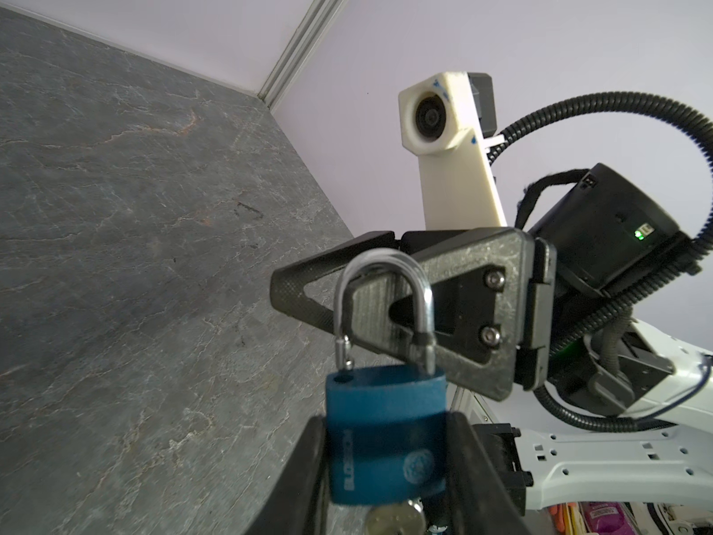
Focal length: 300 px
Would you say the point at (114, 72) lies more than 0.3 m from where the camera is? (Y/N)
Y
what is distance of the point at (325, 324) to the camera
0.142 m
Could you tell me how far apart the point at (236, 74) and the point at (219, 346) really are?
0.581 m
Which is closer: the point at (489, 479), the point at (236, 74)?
the point at (489, 479)
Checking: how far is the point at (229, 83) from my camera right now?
0.655 m
